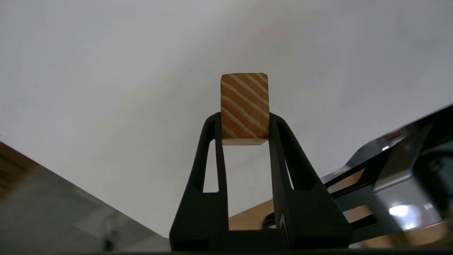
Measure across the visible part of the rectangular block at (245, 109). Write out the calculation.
Physical span ≈ 2.5 cm
Edge pixels: (221, 109), (269, 109)
Span in the image = 269 - 221 = 48 px
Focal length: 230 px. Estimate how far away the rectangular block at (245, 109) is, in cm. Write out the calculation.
Depth = focal length × physical span / span in the image = 230 × 2.5 / 48 = 12.0 cm
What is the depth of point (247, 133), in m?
0.117
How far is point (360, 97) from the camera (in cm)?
26.3
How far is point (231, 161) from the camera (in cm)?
34.6
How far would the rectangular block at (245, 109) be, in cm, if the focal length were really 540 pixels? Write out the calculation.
Depth = focal length × physical span / span in the image = 540 × 2.5 / 48 = 28.1 cm
